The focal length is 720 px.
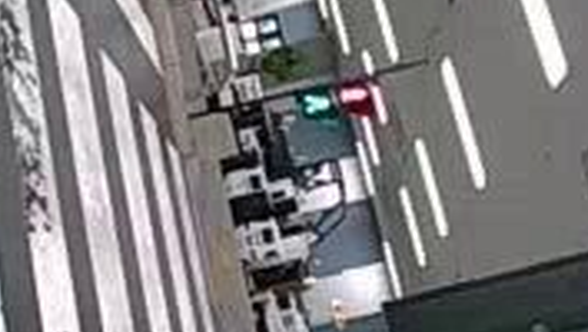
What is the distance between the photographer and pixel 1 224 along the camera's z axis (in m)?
2.451

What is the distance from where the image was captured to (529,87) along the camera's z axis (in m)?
5.246

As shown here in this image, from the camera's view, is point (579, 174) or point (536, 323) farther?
point (579, 174)

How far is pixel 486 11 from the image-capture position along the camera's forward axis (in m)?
5.761

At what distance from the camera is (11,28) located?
3.068 m

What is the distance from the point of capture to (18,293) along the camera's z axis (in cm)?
242.9

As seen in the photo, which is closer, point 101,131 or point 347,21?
point 101,131

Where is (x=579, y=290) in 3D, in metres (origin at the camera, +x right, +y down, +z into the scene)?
(0.624, 0.282, 1.692)

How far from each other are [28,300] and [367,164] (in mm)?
5577

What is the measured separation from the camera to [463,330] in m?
1.667

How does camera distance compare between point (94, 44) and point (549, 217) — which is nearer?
point (94, 44)

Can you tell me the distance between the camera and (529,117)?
5.359 meters

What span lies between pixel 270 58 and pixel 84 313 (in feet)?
15.939

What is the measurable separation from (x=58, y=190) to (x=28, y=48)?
0.674 meters

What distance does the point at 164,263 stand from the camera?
4.974 metres

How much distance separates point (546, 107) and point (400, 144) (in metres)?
2.797

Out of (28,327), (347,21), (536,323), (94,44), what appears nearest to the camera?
(536,323)

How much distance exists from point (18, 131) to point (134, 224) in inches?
65.47

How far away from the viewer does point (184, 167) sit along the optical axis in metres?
7.157

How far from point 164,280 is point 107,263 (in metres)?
1.253

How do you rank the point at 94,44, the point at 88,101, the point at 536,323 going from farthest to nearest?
the point at 94,44
the point at 88,101
the point at 536,323

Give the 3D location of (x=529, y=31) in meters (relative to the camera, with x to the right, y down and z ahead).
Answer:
(1.481, -0.847, 5.062)

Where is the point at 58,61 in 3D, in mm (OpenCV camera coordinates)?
(-1216, -541, 3648)
